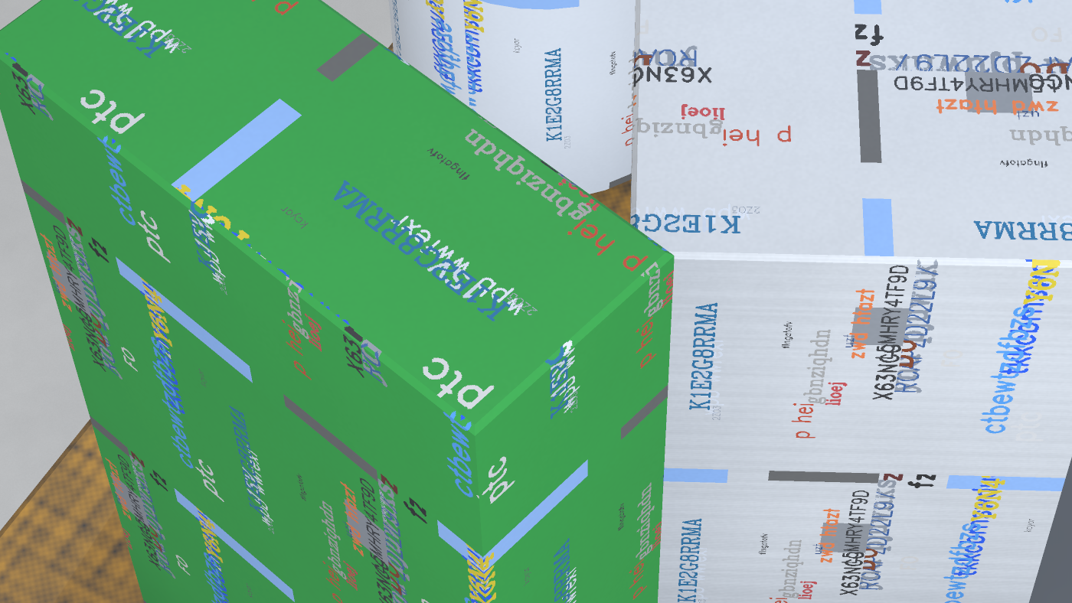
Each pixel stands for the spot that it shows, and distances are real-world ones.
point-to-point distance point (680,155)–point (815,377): 1.7 inches.
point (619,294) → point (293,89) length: 2.2 inches.
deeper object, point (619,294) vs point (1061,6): Point (1061,6).
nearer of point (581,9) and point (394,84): Point (394,84).
